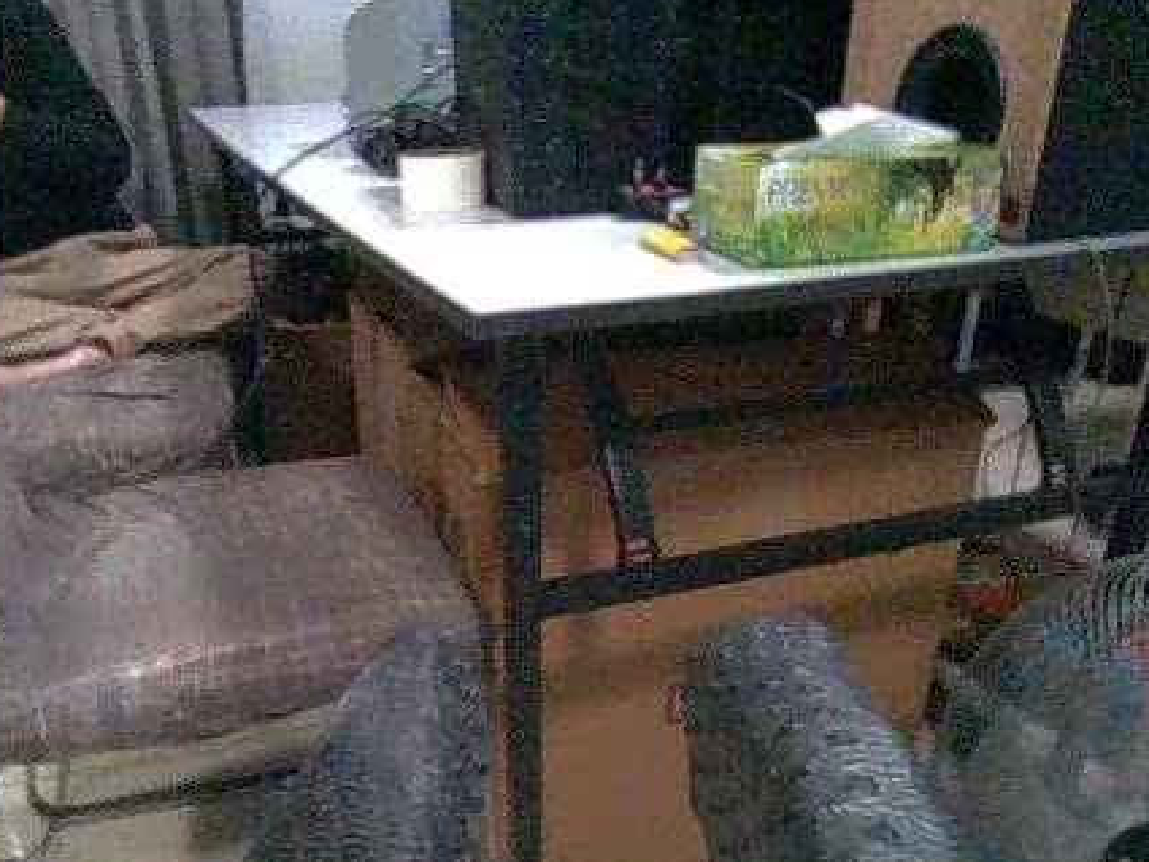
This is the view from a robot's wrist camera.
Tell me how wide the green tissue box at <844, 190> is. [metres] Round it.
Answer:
0.08
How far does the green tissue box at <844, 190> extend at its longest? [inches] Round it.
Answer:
8
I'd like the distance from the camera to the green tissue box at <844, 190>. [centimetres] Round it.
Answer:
72
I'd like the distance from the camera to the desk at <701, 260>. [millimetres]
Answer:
758
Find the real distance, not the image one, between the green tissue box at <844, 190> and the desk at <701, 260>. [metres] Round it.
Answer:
0.10
